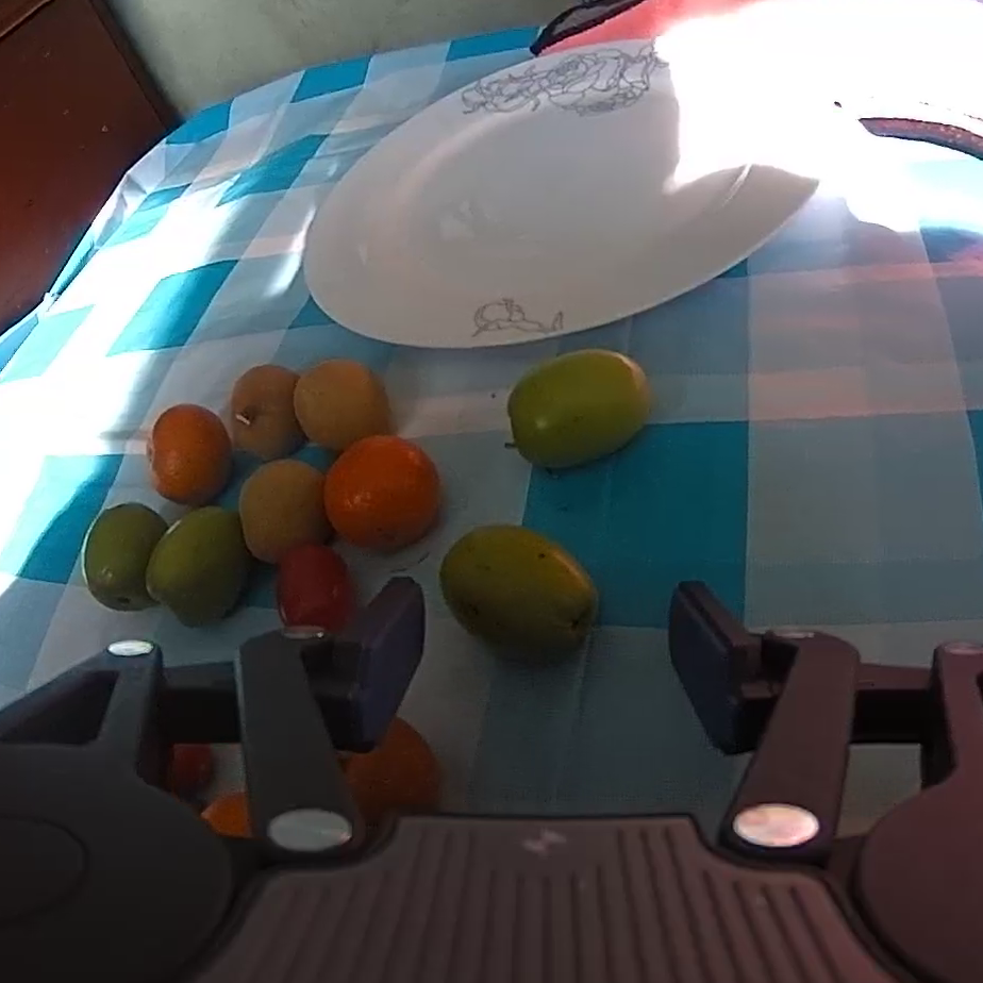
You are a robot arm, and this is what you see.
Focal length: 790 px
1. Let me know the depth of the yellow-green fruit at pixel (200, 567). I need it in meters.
approx. 0.198 m
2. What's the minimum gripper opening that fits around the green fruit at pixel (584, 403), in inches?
approx. 1.4 in
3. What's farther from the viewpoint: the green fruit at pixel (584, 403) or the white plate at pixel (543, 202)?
the white plate
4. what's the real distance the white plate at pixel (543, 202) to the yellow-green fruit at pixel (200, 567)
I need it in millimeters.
approx. 178 mm
